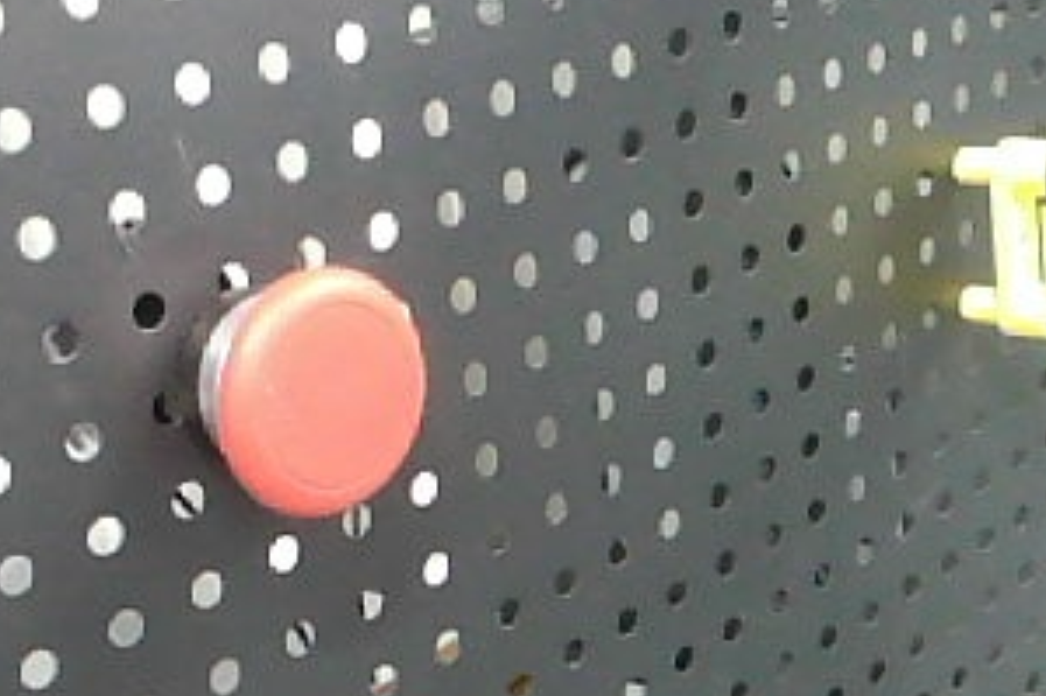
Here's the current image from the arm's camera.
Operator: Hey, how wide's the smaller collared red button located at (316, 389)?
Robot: 3.6 centimeters
